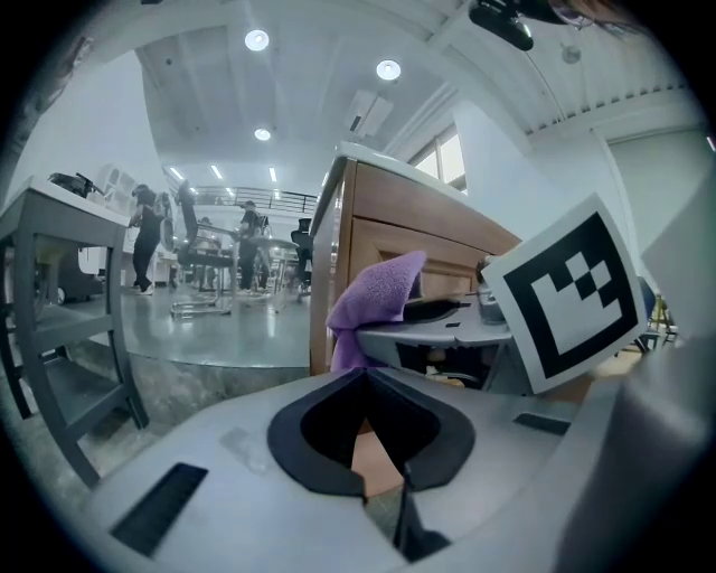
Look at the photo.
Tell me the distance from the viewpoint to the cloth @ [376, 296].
Roughly 13.7cm from the viewpoint.

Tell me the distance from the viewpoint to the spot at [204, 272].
Roughly 171.2cm from the viewpoint.

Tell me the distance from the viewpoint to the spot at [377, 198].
Roughly 18.8cm from the viewpoint.

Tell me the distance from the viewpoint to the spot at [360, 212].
Roughly 18.2cm from the viewpoint.

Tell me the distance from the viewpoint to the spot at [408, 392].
Roughly 7.4cm from the viewpoint.

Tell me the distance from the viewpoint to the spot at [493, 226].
Roughly 28.5cm from the viewpoint.

